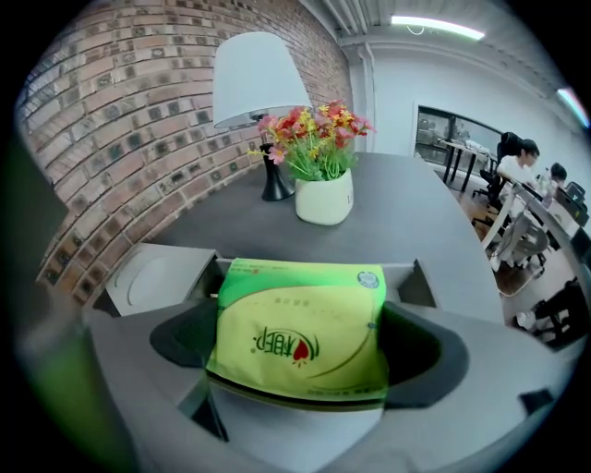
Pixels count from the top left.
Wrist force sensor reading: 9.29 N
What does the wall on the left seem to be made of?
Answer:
It seems to be made of brick.
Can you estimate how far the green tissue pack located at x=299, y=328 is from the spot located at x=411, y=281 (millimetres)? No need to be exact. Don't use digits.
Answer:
one hundred eighteen millimetres
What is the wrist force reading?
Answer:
9.29 N
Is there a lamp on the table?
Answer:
Yes, there is.
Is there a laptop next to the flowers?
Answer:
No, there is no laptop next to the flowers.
